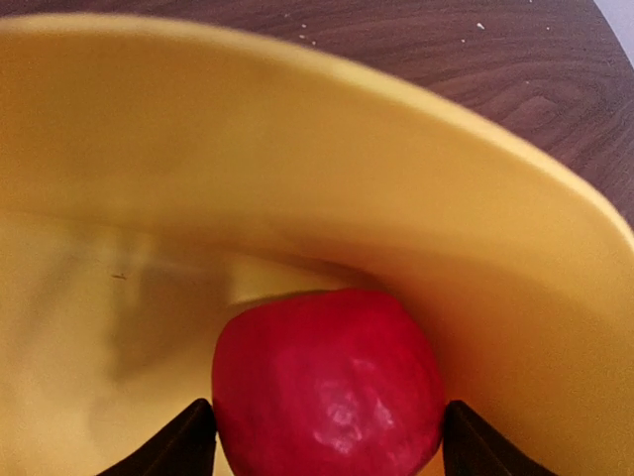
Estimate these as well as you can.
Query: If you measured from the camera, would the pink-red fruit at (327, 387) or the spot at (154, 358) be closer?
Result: the pink-red fruit at (327, 387)
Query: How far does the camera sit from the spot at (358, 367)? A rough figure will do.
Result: around 7 cm
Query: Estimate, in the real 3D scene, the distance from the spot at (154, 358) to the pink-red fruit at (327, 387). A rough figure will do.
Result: around 9 cm
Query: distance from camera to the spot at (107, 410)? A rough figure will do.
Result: around 11 cm
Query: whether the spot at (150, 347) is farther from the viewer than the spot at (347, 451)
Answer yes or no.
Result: yes
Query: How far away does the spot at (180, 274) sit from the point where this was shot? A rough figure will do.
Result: around 13 cm
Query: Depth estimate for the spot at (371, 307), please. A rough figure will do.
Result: around 9 cm
